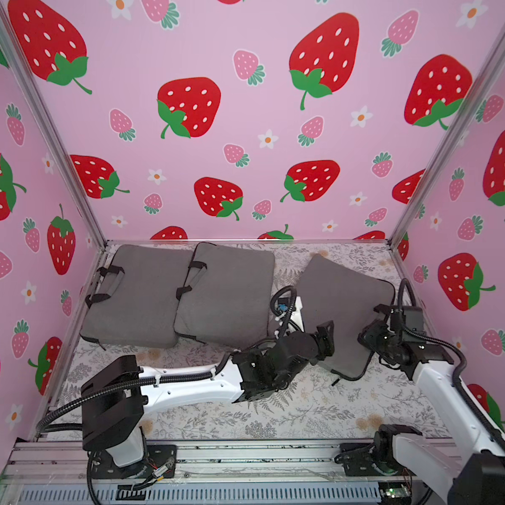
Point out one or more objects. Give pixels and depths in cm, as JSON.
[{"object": "aluminium base rail frame", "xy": [26, 463], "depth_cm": 76.5}, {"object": "white ribbed vent strip", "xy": [367, 493], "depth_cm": 71.7}]
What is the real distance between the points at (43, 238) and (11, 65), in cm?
43.7
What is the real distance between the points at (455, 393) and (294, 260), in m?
0.733
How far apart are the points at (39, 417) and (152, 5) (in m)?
1.096
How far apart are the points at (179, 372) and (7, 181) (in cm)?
67.9
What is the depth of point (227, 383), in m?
0.517
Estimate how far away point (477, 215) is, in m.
0.851
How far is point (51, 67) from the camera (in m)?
0.796
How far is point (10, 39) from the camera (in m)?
0.728
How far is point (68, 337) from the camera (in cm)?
102.5
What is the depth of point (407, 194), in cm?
110.4
